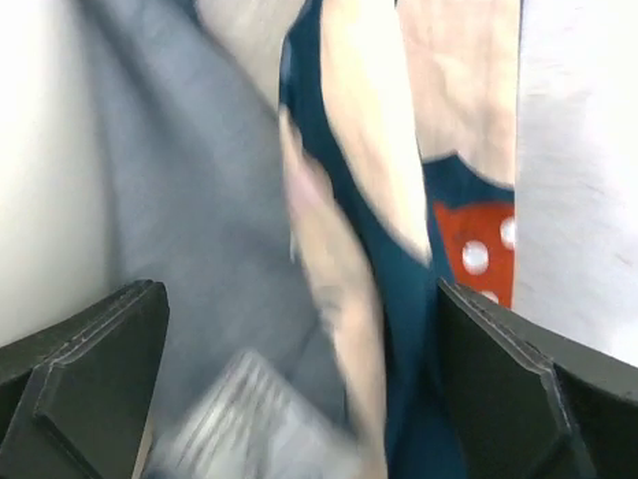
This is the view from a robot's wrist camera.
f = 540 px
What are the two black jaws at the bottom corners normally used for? Gripping and picking things up
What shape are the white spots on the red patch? Round dots
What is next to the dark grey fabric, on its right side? A folded peach and dark teal cloth is to the right of the dark grey fabric.
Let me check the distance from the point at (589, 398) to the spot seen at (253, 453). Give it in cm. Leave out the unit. 8.4
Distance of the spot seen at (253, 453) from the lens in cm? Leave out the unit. 13.2
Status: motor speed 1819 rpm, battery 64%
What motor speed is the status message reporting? The reported motor speed is 1819 rpm.
